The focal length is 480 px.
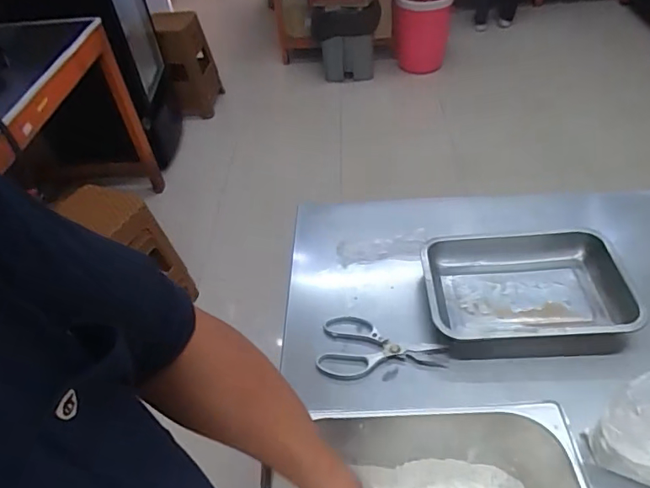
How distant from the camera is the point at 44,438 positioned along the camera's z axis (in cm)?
23.5

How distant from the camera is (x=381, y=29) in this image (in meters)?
2.526

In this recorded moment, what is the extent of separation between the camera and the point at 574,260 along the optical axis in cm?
81.9

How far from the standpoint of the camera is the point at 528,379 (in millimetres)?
704

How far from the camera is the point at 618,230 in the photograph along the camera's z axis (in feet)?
3.062

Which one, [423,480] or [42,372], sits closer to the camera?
[42,372]

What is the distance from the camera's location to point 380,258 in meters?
0.889

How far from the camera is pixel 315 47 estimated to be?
105.73 inches

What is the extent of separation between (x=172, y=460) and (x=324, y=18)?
2517mm

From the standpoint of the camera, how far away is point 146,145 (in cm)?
215.0

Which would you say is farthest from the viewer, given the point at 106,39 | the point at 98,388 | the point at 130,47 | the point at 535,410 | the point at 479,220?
the point at 130,47

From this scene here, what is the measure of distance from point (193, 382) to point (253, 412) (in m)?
0.059

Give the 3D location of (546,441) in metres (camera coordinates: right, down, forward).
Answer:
(0.232, 0.207, 0.507)

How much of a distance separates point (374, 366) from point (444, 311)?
13.6cm

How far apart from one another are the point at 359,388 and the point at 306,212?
0.507m

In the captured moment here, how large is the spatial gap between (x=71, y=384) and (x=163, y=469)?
0.395 ft

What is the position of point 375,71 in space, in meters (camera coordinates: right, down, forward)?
(0.281, -0.953, 2.657)

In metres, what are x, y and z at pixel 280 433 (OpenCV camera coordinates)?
(-0.039, 0.167, 0.424)

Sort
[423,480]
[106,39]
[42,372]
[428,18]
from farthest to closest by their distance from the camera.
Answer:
[428,18] > [106,39] > [423,480] > [42,372]

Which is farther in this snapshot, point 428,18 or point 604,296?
point 428,18

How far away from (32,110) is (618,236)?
161.2 cm

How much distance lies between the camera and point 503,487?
22.74 inches
